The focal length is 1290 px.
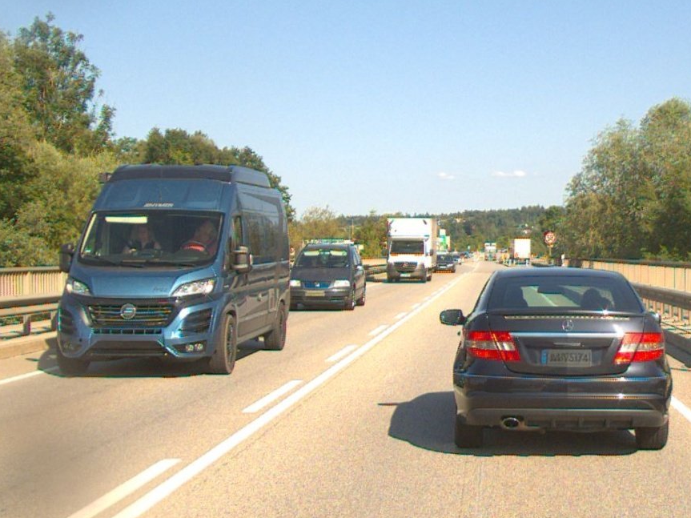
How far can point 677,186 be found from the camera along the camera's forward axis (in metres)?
57.4

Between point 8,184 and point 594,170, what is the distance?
101 ft

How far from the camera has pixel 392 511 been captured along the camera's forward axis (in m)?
7.70

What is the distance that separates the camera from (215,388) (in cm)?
1503

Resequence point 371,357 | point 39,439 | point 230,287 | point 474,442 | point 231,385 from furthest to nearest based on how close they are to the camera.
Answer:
point 371,357 → point 230,287 → point 231,385 → point 39,439 → point 474,442

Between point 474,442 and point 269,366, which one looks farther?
point 269,366

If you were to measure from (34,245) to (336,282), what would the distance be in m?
17.0

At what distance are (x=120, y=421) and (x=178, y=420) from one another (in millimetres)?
520

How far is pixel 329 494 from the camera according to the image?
8286 millimetres

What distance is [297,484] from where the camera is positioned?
8.69m

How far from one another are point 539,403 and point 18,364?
11098 mm

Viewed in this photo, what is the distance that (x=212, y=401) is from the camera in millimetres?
13574

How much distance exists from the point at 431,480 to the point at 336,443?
1952 mm

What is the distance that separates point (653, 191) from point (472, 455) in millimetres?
50106

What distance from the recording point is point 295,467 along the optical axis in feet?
30.7

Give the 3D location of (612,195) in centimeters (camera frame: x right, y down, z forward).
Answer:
(1396, -316, 6671)

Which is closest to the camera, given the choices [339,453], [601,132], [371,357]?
[339,453]

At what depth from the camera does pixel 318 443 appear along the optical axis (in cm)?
1054

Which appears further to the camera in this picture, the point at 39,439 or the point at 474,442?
the point at 39,439

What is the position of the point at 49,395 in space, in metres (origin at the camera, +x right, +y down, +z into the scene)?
(-3.11, 1.38, 14.26)

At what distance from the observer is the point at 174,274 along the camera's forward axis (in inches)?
649

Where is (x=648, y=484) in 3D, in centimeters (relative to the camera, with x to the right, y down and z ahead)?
(202, 145, 851)

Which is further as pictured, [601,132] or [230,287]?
[601,132]
